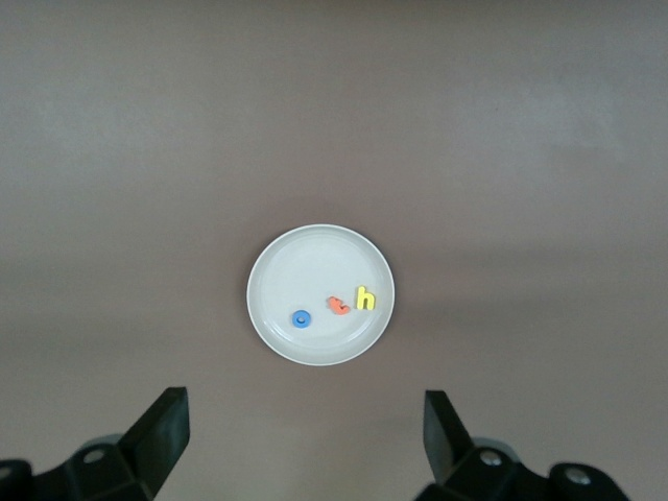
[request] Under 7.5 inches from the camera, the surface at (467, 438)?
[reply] yes
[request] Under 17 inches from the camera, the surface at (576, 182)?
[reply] no
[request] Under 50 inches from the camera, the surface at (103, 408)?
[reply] yes
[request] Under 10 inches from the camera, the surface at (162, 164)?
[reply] no
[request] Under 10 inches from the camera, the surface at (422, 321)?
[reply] no
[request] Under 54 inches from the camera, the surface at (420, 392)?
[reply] yes
